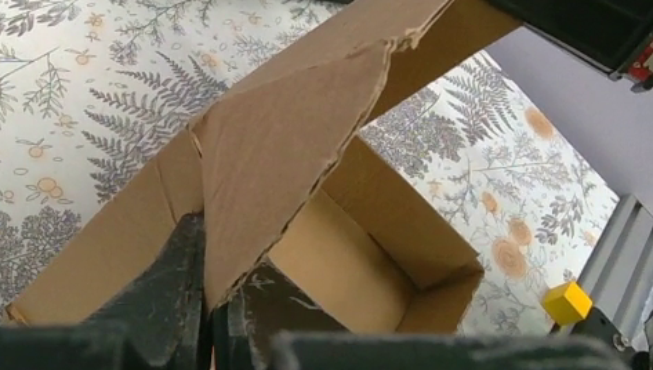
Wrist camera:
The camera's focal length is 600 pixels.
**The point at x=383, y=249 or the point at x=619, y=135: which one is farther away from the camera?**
point at x=619, y=135

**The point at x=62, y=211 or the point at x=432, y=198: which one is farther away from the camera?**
point at x=432, y=198

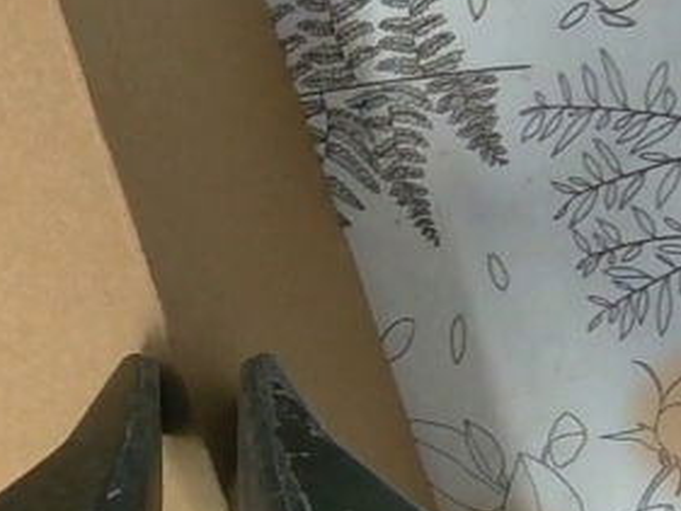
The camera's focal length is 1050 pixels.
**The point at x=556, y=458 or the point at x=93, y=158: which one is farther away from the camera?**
point at x=556, y=458

